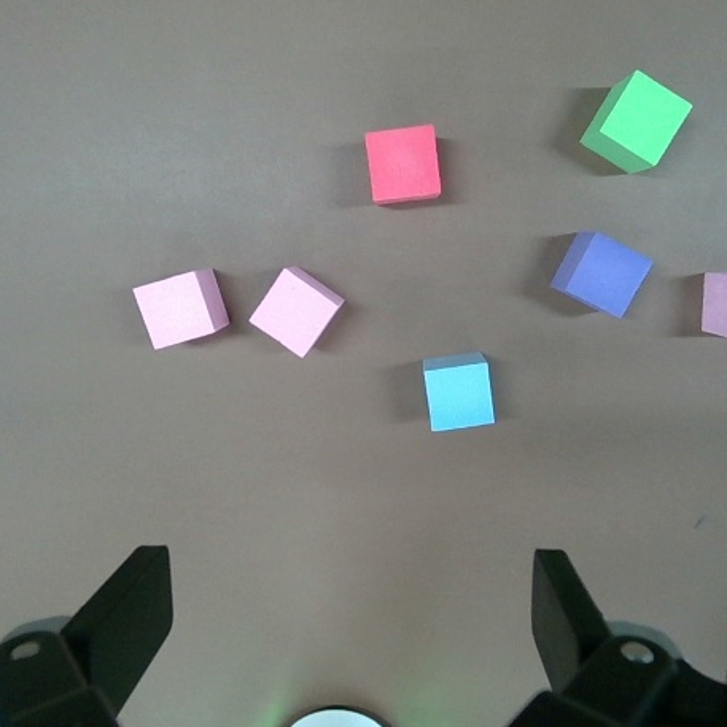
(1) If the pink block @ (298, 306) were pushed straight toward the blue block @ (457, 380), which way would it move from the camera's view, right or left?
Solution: right
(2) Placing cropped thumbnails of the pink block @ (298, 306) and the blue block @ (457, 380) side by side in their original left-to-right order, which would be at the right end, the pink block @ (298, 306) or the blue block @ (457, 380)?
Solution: the blue block
